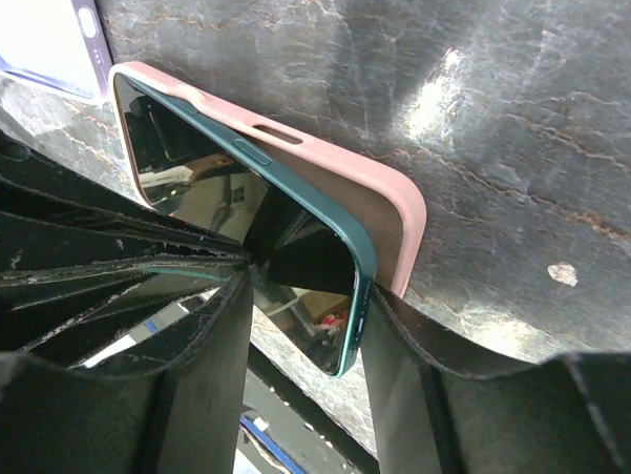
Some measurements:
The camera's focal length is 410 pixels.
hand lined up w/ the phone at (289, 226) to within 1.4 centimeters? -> No
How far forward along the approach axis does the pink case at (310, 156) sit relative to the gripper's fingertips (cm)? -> 1.6 centimeters ahead.
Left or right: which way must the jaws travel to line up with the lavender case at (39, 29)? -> left
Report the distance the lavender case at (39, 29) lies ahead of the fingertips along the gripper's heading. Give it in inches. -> 5.5 inches along the approach axis.
